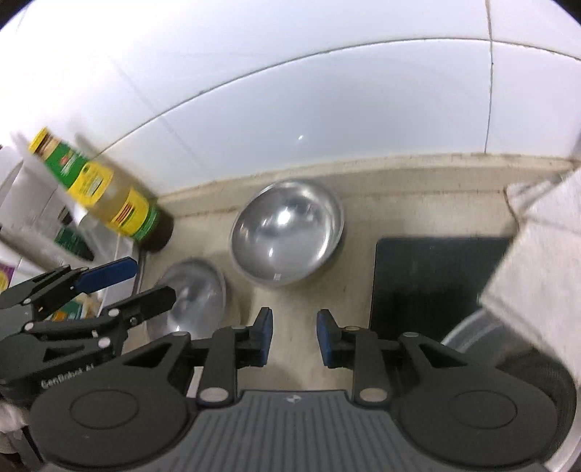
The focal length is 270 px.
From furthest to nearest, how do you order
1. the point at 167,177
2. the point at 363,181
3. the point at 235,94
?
the point at 167,177, the point at 363,181, the point at 235,94

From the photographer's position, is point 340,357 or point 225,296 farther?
point 225,296

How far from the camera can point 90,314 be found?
315 millimetres

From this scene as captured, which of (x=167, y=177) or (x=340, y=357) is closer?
(x=340, y=357)

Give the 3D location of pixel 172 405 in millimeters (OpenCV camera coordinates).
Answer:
(-27, 34, 48)

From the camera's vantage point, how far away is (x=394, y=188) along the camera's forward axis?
0.278 m

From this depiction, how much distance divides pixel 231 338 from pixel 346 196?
252mm

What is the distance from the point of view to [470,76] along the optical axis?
15.1cm

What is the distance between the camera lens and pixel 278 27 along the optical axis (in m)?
0.154

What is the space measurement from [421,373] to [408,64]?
215 millimetres

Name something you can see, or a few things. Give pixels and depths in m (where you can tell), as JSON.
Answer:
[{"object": "white cloth", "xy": [537, 261]}, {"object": "dark flat mat", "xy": [436, 283], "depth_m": 0.219}]

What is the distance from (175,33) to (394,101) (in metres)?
0.202

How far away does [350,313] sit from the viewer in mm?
245

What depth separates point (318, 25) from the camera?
14.9cm

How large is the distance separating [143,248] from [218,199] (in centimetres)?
15.4

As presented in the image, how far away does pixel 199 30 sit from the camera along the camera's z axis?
0.158 m

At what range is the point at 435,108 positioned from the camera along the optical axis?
192 mm

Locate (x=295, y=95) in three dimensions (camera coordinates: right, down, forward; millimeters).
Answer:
(2, -140, 215)
